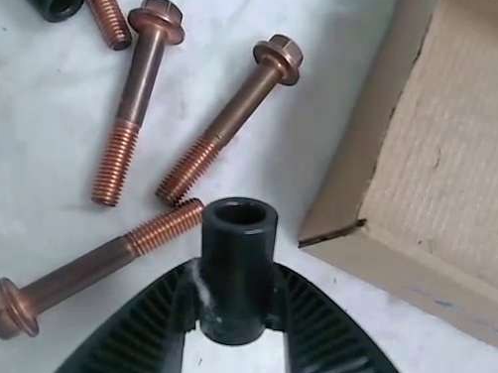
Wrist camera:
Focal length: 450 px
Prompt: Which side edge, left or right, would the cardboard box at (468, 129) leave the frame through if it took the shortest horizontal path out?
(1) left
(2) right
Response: (2)

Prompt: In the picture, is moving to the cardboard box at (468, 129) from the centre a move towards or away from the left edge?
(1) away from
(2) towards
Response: (1)

